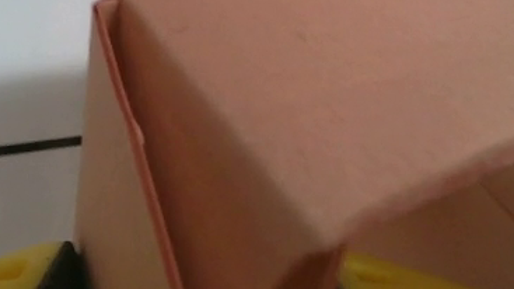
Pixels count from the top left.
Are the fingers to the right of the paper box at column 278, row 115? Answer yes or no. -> no
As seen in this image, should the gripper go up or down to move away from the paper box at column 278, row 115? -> down
